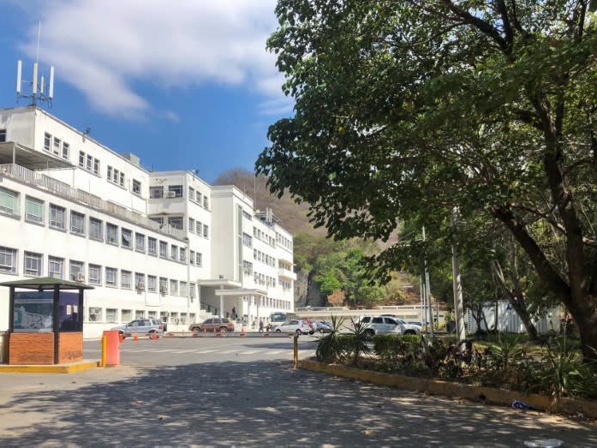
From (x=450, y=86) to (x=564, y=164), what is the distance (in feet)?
14.7

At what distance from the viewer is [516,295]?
2989 centimetres

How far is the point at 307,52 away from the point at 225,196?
206ft

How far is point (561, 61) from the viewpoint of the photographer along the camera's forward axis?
8368 mm

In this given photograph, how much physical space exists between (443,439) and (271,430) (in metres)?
2.20

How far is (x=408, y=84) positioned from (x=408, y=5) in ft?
6.33

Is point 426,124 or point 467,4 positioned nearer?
point 426,124

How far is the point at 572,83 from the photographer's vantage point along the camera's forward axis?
10.2m

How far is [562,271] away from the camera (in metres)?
21.6

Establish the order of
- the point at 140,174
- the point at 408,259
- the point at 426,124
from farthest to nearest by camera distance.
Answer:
the point at 140,174, the point at 408,259, the point at 426,124

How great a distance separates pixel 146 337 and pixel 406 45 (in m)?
35.4

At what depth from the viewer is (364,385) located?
13.6 m

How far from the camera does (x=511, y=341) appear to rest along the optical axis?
11862mm

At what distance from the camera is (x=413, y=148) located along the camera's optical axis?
12.2m

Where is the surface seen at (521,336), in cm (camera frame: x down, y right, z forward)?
(204, 405, 1164)

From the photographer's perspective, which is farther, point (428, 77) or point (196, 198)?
point (196, 198)

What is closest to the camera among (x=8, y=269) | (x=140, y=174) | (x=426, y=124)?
(x=426, y=124)

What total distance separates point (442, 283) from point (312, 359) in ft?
81.4

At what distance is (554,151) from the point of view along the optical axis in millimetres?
11545

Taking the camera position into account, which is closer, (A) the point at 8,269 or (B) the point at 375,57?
(B) the point at 375,57

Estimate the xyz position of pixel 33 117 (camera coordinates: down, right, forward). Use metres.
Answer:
(-7.91, -19.72, 47.53)

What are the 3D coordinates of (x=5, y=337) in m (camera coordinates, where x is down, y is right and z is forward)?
(3.10, -7.97, 17.35)

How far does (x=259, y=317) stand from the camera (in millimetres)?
76853
